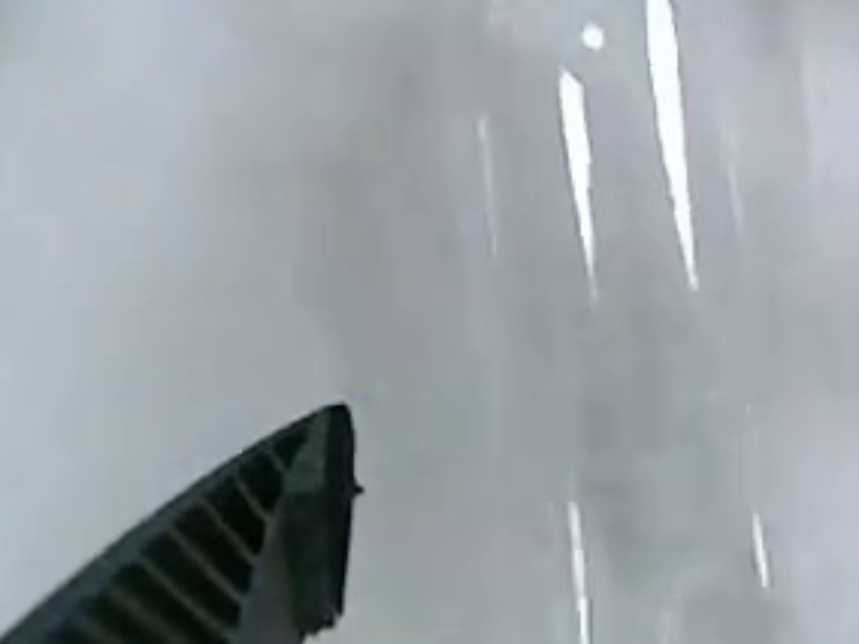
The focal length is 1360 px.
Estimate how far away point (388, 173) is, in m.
0.210
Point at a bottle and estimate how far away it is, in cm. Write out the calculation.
Position in the image: (627, 149)
Endpoints: (470, 250), (790, 250)
Apparent size = 790 - 470 = 320 px
Actual size ≈ 4.6 cm
Depth = focal length × actual size / apparent size = 1360 × 4.6 / 320 = 19.5 cm
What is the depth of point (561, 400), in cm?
19.3
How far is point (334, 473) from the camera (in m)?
0.134
